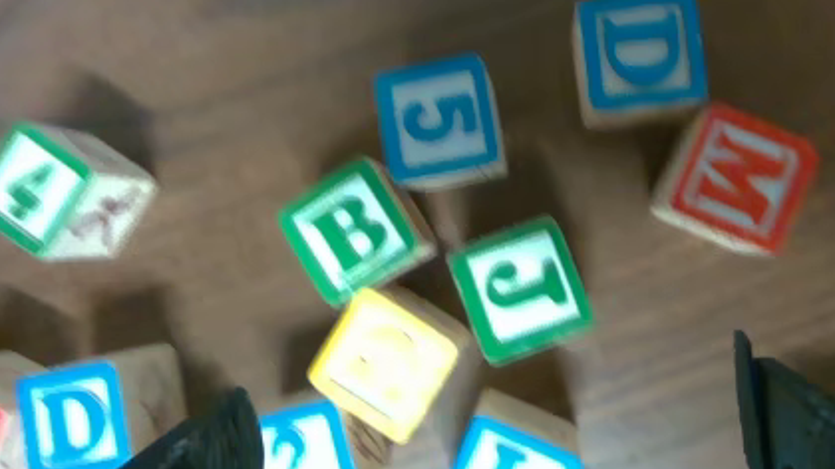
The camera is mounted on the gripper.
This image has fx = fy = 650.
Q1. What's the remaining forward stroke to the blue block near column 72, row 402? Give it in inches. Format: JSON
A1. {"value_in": 2.5}

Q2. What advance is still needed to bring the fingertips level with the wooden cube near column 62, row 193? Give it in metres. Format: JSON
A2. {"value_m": 0.093}

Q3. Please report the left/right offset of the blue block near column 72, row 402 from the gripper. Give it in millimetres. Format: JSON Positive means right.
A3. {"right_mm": -114}

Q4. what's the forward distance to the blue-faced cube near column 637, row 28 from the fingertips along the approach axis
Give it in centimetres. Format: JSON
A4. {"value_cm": 10.0}

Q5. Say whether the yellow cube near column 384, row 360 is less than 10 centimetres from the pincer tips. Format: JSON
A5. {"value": true}

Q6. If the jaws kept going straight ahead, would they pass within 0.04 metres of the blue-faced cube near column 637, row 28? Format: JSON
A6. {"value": false}

